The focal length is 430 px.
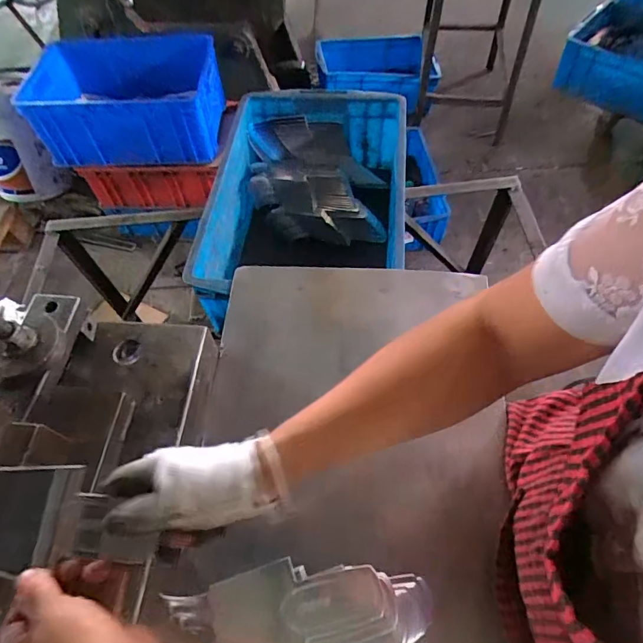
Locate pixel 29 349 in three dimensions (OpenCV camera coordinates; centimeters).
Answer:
(-27.8, 2.7, 41.4)

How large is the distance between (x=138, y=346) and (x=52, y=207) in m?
1.559

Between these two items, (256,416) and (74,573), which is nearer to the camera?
(74,573)

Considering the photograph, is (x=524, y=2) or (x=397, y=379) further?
(x=524, y=2)

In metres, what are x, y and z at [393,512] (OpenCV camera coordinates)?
(0.075, 0.199, 0.452)

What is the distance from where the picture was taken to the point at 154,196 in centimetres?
141.2

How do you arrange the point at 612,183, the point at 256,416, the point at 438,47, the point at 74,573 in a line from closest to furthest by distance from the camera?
the point at 74,573 → the point at 256,416 → the point at 612,183 → the point at 438,47

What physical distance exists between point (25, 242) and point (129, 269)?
1.458 feet

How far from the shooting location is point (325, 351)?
554 millimetres

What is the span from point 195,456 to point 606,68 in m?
1.553

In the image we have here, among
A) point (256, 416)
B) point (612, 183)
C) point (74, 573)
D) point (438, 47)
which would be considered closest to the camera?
point (74, 573)

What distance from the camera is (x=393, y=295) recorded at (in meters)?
0.574

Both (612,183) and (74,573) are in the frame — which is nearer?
(74,573)

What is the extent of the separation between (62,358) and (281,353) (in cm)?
23.8

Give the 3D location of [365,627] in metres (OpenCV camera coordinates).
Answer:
(0.035, 0.243, 0.345)

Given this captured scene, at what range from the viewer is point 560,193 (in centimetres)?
162.8

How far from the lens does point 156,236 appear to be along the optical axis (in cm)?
165.7

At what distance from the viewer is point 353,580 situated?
355 mm

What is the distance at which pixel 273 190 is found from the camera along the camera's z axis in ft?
2.609

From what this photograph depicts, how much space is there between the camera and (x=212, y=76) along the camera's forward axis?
1.364 meters

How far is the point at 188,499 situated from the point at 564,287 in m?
0.269

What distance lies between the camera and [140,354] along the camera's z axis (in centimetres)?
47.8

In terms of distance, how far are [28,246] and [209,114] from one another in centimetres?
94.6
